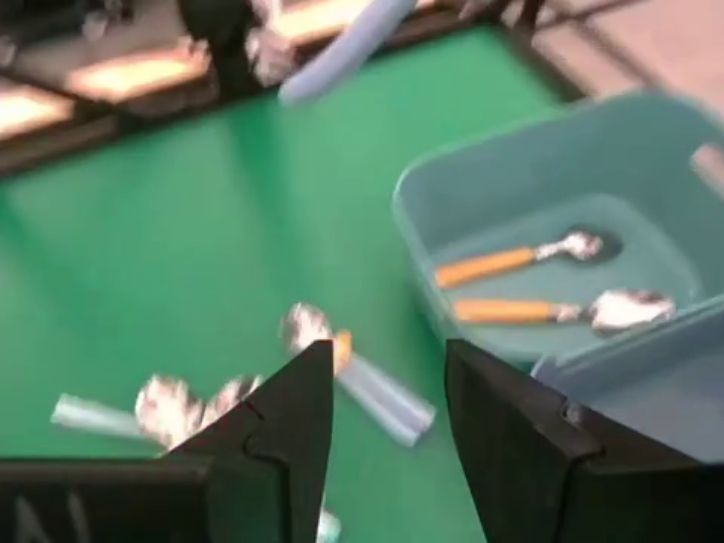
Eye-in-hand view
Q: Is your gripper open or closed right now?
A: Open.
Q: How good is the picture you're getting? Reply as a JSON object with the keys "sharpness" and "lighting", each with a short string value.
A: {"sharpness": "blurry", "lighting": "bright"}
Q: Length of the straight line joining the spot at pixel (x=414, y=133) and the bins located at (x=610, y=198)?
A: approx 225 mm
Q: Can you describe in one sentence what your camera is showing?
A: Beyond the dark gripper fingers is a green surface with several pale-handled spoons lying on it, next to a teal bin holding two orange-handled spoons and part of a blue-grey bin.
